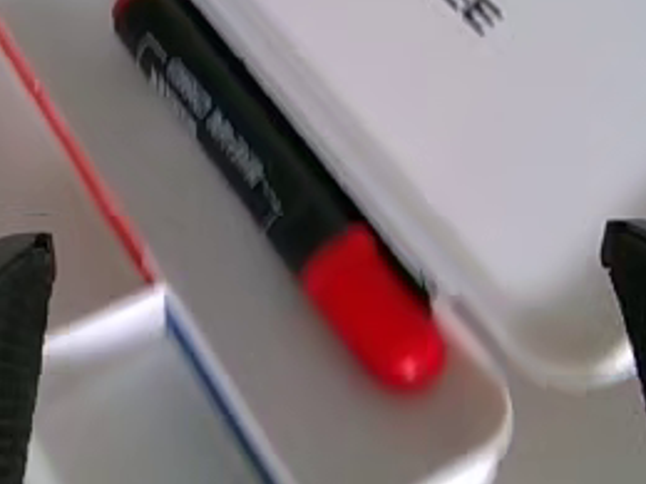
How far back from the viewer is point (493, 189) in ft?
0.680

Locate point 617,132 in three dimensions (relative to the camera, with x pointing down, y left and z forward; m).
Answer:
(-0.021, -0.056, 0.189)

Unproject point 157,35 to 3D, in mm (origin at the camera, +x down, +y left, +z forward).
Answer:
(-53, 43, 247)

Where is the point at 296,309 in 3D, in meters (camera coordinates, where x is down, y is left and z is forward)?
(0.015, 0.006, 0.218)

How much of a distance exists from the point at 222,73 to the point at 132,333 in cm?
7.0

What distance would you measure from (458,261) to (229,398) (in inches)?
2.19

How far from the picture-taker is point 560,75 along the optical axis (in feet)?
0.643

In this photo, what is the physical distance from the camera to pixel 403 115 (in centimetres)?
22.2

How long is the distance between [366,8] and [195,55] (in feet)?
0.148

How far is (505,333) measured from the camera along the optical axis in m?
0.207

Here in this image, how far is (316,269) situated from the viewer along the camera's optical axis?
21.4 cm

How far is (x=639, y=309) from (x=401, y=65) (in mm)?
133

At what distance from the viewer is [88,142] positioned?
236 millimetres

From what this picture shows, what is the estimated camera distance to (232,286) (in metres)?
0.218

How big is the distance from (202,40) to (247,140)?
0.111 feet

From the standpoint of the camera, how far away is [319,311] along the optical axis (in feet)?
0.716

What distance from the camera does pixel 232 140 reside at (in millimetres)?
231

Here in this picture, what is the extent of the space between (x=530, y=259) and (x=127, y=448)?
90mm
